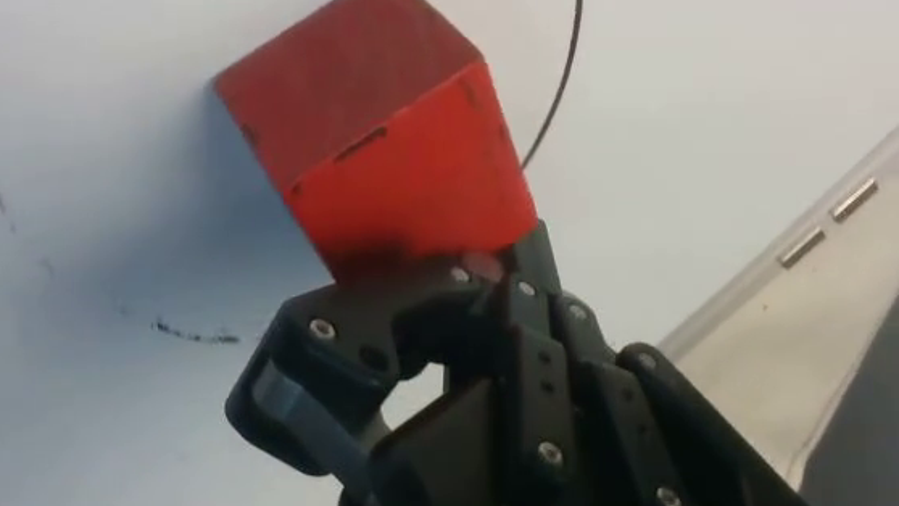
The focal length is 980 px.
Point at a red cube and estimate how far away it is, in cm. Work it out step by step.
Location: (368, 110)
Edge pixels: (287, 204), (490, 80)
Size in pixels = √((490 - 287)² + (204 - 80)²) = 238 px
True size ≈ 4.2 cm
Depth = focal length × true size / size in pixels = 980 × 4.2 / 238 = 17.3 cm
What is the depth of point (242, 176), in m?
0.24
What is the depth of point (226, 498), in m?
0.34
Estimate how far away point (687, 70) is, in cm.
27.6
